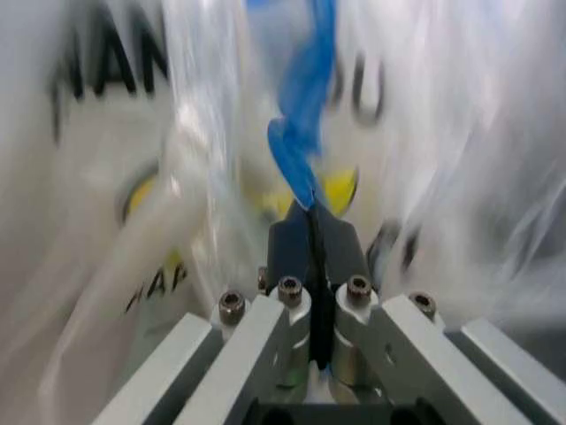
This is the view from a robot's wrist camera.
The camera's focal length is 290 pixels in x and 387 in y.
Q: What's the depth of the spot at pixel (190, 60) in this frame?
A: 17.5 cm
Q: Which is farther out, the spot at pixel (26, 194) or the spot at pixel (159, 328)?
A: the spot at pixel (159, 328)
Q: in the picture how much farther away the spot at pixel (86, 294) is than the spot at pixel (304, 193)
A: 4.5 cm
Q: How do the spot at pixel (140, 146) and the spot at pixel (276, 261) compare, which is closer to the camera?
A: the spot at pixel (276, 261)
